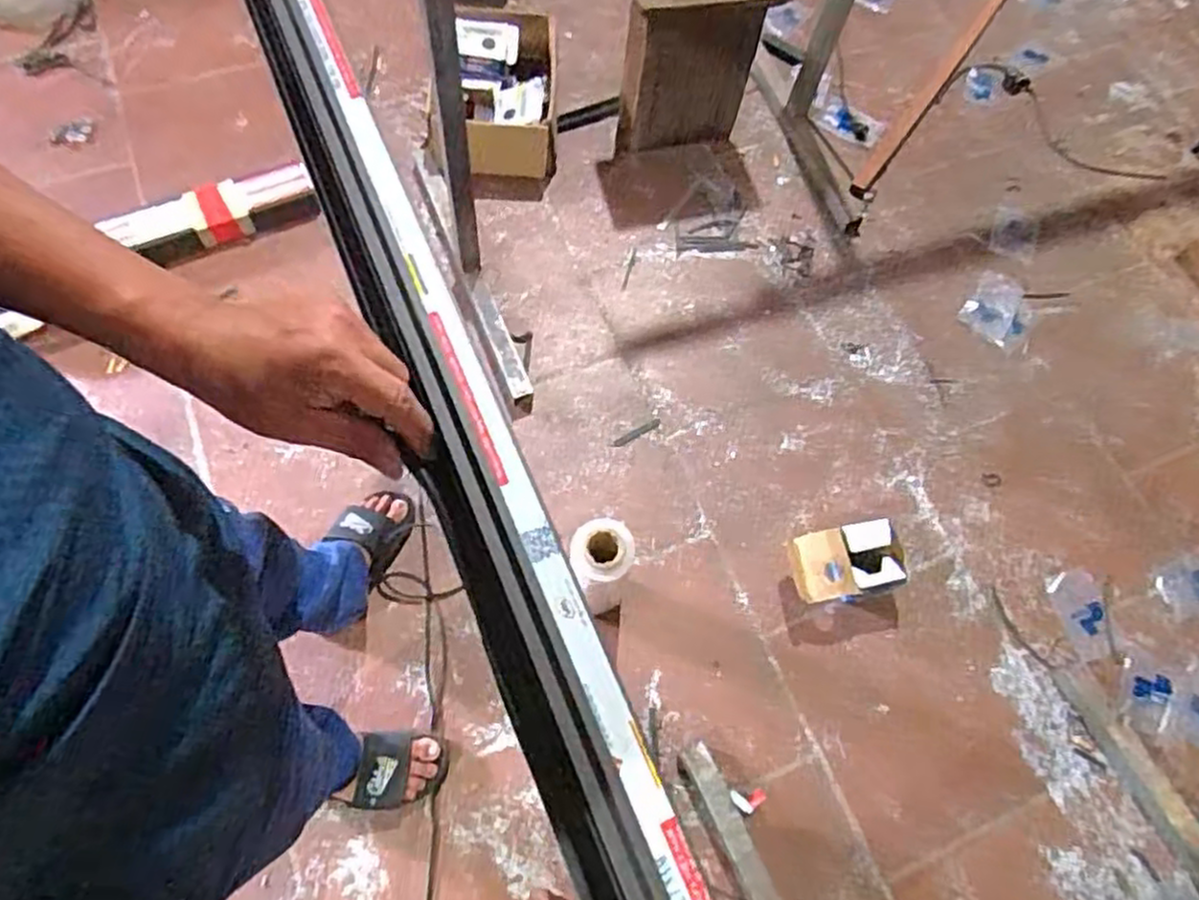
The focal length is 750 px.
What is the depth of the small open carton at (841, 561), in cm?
130.4
